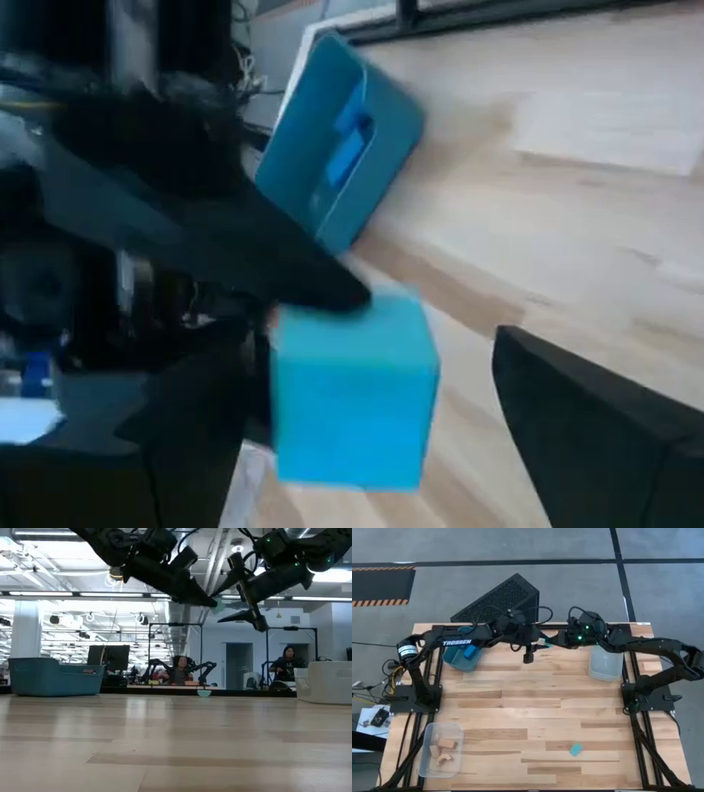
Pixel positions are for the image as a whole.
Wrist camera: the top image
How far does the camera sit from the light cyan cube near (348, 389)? ~87 millimetres
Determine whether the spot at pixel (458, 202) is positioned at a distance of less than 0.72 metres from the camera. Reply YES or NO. YES
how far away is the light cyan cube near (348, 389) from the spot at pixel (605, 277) ~241 millimetres
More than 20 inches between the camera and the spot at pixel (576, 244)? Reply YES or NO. NO
